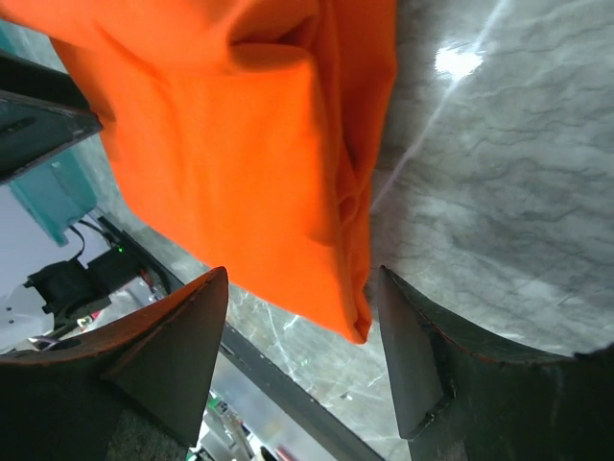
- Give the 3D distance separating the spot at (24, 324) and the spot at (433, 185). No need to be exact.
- About 57 cm.
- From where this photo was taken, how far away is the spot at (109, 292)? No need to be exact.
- About 58 cm.
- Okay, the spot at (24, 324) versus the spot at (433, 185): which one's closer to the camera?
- The spot at (433, 185).
